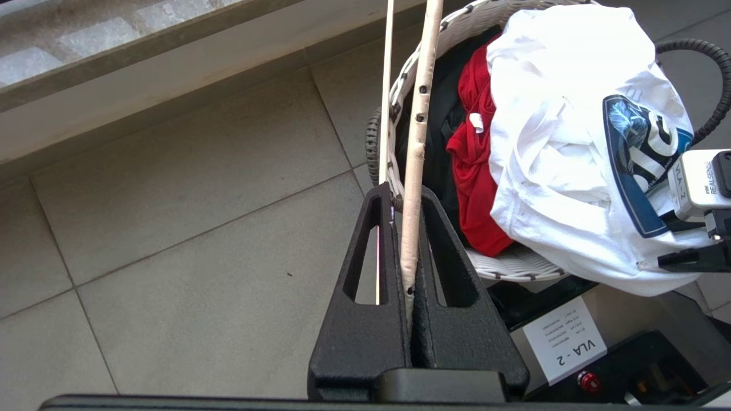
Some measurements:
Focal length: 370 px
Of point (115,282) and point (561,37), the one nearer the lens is point (561,37).
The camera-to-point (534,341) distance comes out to 53.3 cm.
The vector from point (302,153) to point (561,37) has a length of 50.8 cm.
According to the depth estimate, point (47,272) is 71.3 cm from the camera.
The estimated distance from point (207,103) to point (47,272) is 44.9 cm.
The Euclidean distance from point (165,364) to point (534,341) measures 67.0 cm.
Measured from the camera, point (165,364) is 72.2 cm away.
